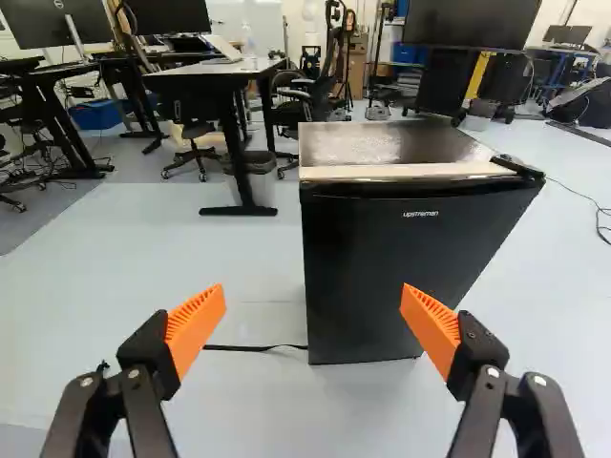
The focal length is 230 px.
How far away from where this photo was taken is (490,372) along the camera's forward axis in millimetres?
103

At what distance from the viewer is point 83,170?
216.1 cm

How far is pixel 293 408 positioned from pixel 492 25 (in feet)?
13.784

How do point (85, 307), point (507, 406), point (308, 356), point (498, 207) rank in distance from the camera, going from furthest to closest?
point (85, 307) → point (308, 356) → point (498, 207) → point (507, 406)

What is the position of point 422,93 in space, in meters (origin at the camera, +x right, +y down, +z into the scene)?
(1.697, -2.296, 3.558)

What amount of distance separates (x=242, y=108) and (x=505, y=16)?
3.190m

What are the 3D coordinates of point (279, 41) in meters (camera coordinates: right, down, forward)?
(-0.591, -3.275, 3.733)

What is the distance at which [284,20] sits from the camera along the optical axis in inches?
145.02

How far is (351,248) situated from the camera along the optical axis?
1.608ft

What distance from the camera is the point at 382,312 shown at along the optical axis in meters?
0.671

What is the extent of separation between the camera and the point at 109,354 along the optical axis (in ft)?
3.041

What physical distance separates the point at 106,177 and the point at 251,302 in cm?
217.4

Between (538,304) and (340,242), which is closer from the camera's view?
(340,242)

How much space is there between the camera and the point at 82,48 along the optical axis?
1.616 meters

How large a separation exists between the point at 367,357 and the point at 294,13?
497.8 centimetres

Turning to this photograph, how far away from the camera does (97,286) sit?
1.186 m

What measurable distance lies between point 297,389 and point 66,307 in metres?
1.210

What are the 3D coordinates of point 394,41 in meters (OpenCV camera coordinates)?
(1.300, -3.208, 3.645)

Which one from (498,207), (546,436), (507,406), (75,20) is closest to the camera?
(546,436)

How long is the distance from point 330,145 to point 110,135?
162.01 inches

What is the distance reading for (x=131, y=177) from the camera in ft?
7.018

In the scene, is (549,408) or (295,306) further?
(295,306)

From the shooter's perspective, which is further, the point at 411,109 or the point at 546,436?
the point at 411,109
